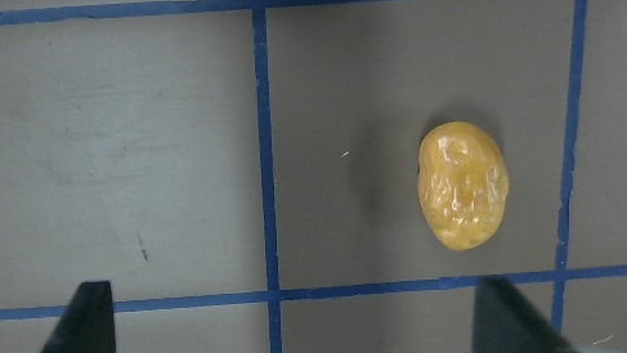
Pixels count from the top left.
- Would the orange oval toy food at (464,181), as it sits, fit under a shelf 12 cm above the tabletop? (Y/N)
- Y
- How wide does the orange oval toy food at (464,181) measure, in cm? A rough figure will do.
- 6 cm
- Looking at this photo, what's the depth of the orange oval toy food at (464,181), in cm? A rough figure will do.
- 43 cm
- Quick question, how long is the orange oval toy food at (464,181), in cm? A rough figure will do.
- 9 cm
